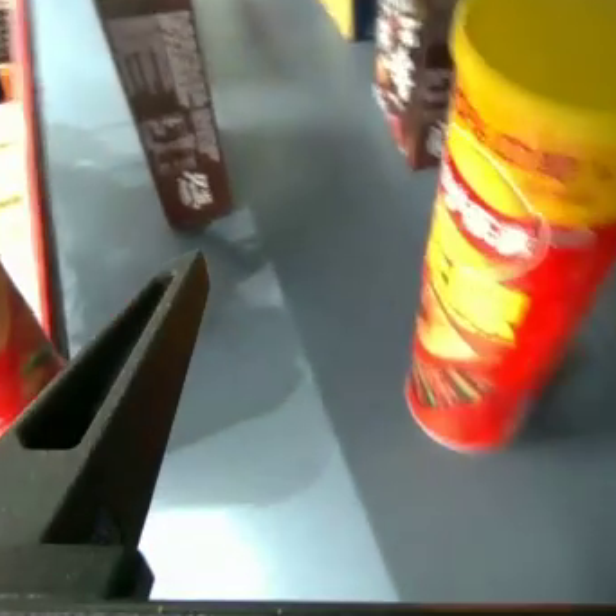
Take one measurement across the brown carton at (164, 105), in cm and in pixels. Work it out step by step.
Real span ~ 4.1 cm
Opposite edges: (134, 115), (209, 91)
Span in the image = sqrt((209 - 134)**2 + (115 - 91)**2) = 79 px
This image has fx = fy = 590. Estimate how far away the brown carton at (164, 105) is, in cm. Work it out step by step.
Depth = focal length * real span / span in the image = 590 * 4.1 / 79 = 30.6 cm
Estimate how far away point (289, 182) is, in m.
0.408
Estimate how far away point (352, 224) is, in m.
0.392
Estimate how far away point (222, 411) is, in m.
0.313
